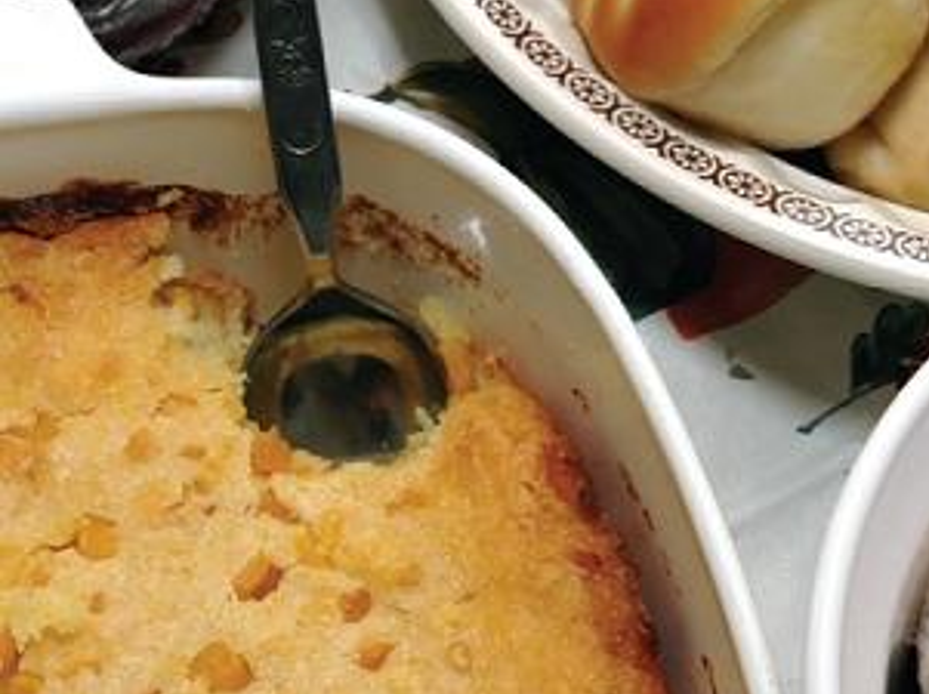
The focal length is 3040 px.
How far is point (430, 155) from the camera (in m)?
0.547
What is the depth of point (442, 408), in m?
0.568
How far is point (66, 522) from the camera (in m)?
0.548
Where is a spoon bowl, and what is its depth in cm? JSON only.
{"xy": [344, 374], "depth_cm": 56.9}
